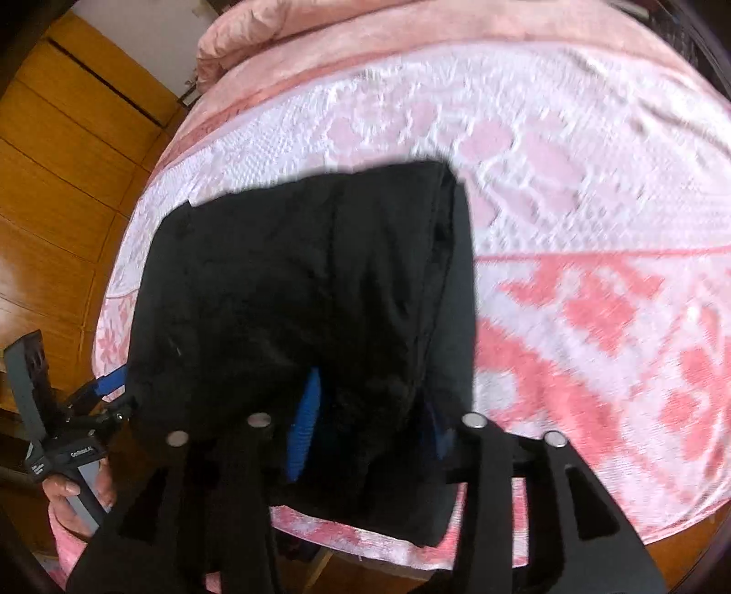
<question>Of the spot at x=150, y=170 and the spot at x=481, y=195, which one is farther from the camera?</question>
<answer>The spot at x=150, y=170.</answer>
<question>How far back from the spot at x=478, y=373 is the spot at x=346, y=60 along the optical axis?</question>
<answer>About 19.9 cm.</answer>
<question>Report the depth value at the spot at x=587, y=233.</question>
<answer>About 15.3 cm.</answer>
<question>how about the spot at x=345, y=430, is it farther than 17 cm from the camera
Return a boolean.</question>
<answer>False</answer>
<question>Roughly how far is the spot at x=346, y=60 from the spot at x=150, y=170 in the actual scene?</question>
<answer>About 193.2 cm.</answer>
